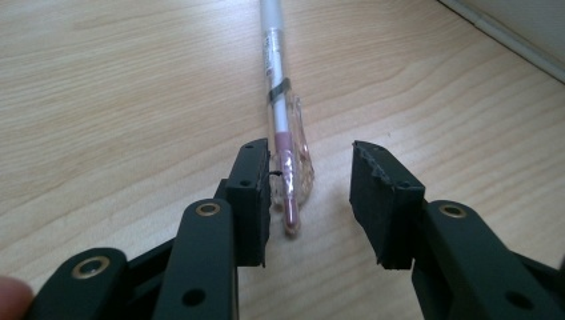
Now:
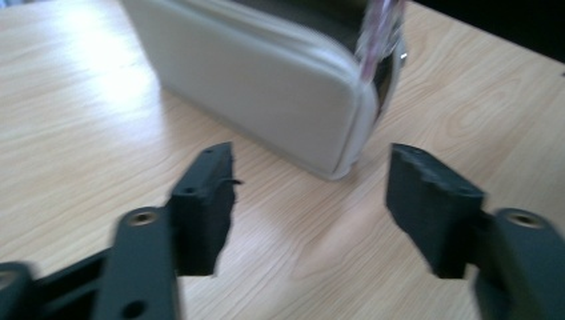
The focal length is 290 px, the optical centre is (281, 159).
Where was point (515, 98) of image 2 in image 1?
out of view
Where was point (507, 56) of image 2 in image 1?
out of view
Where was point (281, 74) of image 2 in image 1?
out of view
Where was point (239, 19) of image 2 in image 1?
out of view
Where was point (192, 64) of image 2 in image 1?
out of view
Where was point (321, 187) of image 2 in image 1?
out of view
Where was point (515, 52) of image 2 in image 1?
out of view
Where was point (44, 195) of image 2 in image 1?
[237, 93]
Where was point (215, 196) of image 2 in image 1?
on the gripper
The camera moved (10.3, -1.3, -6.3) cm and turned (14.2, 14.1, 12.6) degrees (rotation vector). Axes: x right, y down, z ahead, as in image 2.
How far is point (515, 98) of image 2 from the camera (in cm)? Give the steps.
Match in image 1: out of view, so can't triangulate
Depth by eye ≈ 32.3 cm
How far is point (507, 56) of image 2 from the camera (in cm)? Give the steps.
Match in image 1: out of view, so can't triangulate
Depth by eye ≈ 39.2 cm
